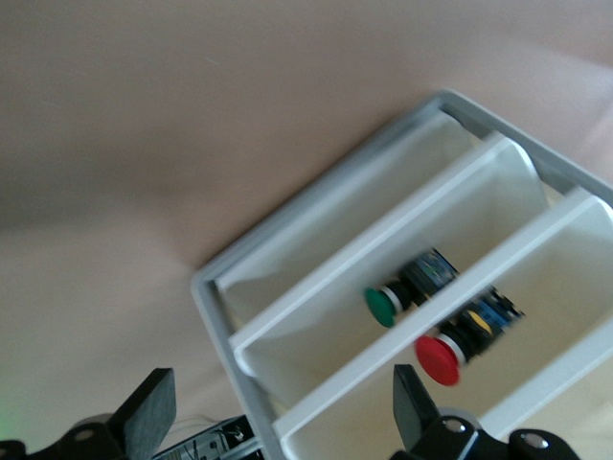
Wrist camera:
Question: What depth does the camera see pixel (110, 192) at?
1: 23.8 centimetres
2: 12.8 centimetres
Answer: 1: 23.8 centimetres

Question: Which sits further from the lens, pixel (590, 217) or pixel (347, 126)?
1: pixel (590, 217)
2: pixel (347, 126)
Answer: 2: pixel (347, 126)

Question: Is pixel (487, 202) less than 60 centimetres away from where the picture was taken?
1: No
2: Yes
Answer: 2: Yes

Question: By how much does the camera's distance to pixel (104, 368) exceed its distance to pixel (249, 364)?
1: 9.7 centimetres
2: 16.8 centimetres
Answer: 1: 9.7 centimetres

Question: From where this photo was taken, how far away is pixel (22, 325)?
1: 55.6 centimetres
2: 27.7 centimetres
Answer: 2: 27.7 centimetres

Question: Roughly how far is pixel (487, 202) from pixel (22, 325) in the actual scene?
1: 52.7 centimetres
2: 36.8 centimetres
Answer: 2: 36.8 centimetres

